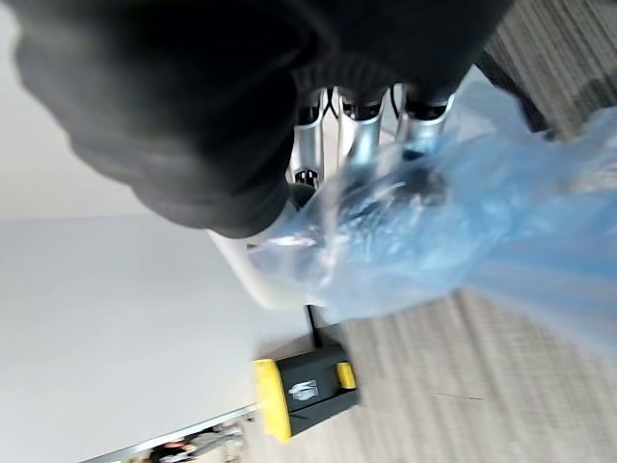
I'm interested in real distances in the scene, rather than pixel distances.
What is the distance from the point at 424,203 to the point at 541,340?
818 mm

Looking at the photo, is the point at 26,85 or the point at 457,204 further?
the point at 457,204

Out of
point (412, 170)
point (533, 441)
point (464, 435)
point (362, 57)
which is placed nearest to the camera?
point (362, 57)

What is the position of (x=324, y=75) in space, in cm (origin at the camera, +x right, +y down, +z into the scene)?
(0.5, -2.9, 5.3)

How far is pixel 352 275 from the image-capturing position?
86 millimetres

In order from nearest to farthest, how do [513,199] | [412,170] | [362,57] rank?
[362,57] < [412,170] < [513,199]

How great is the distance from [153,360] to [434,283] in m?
1.534

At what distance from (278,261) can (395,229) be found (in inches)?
1.39

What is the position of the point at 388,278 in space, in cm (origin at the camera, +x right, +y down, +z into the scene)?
(2.6, 1.0, 8.7)

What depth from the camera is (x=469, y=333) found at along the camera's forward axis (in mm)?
827

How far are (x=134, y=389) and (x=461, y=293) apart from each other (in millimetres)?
1333

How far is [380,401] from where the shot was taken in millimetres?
1178

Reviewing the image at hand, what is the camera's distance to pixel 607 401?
580mm

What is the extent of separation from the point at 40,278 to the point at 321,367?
125.2cm

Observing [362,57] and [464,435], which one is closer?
[362,57]

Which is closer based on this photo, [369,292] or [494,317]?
[369,292]

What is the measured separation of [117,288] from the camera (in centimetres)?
138.0

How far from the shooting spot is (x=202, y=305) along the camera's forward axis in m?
1.523

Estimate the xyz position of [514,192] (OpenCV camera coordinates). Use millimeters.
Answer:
(87, -21, 122)

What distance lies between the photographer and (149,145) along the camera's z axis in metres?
0.064

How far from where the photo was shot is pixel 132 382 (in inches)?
51.44

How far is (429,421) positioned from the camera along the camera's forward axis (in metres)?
0.976

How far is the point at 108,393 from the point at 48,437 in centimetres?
23.8
